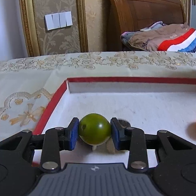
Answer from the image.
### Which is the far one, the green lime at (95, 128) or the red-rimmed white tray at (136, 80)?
The red-rimmed white tray.

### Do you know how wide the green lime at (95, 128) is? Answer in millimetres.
33mm.

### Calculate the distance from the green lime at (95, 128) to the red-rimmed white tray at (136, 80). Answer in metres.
0.191m.

